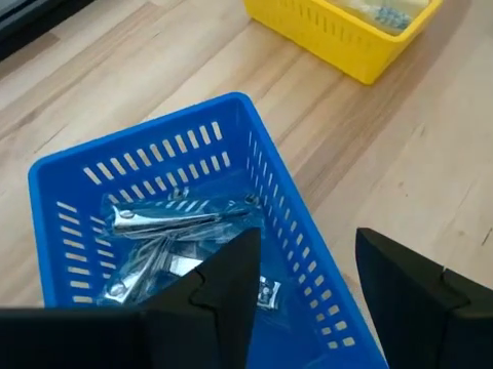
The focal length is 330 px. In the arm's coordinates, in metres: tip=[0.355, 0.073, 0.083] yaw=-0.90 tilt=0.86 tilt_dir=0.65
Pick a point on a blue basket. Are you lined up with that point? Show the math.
Blue basket: pixel (62, 185)
Where the gripper would land if lowered vertically: (296, 295)
Error right in the image ≈ -0.117 m
Error up in the image ≈ 0.044 m
Image right, in the arm's axes = (cos(yaw), sin(yaw)) = (cos(-0.90), sin(-0.90)) = (0.622, -0.783)
Image up, in the arm's axes = (-sin(yaw), cos(yaw)) = (0.783, 0.622)
Move = error right × image right + error up × image up = -0.117 × (0.622, -0.783) + 0.044 × (0.783, 0.622) = (-0.038, 0.119) m
New position = tip + move = (0.355, 0.073) + (-0.038, 0.119) = (0.317, 0.192) m
Distance to move = √((-0.038)² + 0.119²) = 0.125 m
Lined up (within 0.02 m)? 0.125 ≥ 0.02, so no
